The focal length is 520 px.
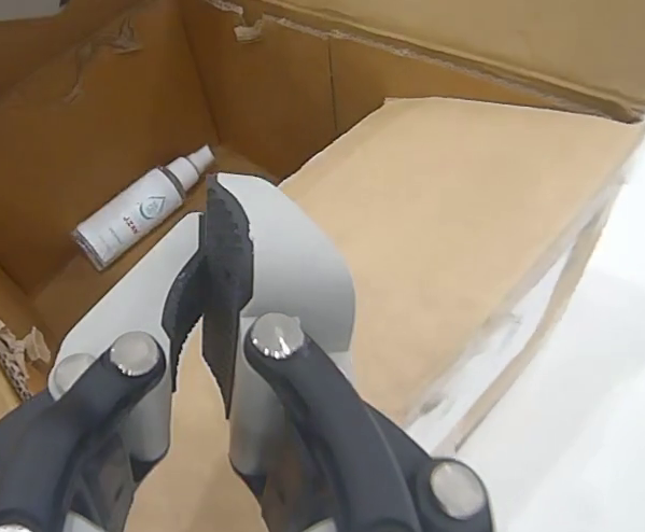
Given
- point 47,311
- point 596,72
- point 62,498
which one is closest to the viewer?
point 62,498

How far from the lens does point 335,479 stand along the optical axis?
0.235 feet

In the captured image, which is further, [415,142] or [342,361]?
[415,142]

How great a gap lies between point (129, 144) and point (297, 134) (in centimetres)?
13.7

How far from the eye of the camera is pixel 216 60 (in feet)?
1.21

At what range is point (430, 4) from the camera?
23.9cm

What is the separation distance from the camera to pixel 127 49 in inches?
13.42

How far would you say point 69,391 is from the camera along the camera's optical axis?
2.96 inches

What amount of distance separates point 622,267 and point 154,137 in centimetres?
33.9

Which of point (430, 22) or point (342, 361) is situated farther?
point (430, 22)

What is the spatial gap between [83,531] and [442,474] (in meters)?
0.05

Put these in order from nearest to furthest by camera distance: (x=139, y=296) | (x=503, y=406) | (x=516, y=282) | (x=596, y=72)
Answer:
1. (x=139, y=296)
2. (x=516, y=282)
3. (x=596, y=72)
4. (x=503, y=406)

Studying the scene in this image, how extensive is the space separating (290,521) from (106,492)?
0.097 ft

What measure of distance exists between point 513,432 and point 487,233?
0.16m

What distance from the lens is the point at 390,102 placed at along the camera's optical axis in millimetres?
271

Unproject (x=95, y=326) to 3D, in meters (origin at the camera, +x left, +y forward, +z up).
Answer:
(0.041, 0.090, -0.012)

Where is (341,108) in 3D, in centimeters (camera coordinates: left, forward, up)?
(-1.0, 30.9, 9.2)

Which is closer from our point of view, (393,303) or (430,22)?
(393,303)

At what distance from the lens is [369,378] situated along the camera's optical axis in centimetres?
16.8

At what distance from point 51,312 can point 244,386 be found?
0.34m

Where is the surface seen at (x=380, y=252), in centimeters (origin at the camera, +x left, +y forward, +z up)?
(-2.0, 19.7, 0.4)

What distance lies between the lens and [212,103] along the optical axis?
41.4 cm

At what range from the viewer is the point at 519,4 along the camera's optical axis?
219mm
